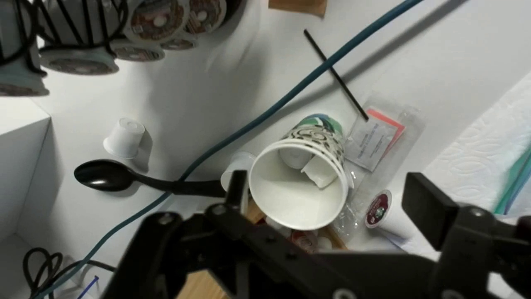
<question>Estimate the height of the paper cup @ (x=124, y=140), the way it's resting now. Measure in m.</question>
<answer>0.044m.</answer>
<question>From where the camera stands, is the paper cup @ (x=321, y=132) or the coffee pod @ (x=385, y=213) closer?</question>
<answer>The paper cup.</answer>
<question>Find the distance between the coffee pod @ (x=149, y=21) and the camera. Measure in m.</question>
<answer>0.217m.</answer>
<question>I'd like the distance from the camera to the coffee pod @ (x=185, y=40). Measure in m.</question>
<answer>0.288m.</answer>
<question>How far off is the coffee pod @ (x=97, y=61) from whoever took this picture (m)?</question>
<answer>0.230m.</answer>
